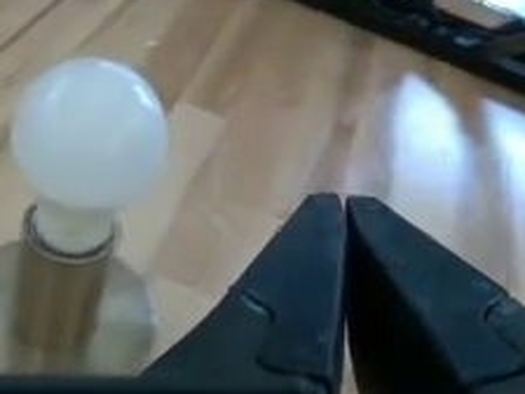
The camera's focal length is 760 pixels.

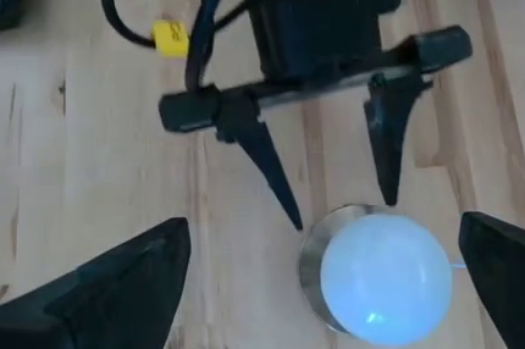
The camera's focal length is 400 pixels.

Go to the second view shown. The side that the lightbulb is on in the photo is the right.
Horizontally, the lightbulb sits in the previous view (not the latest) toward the left.
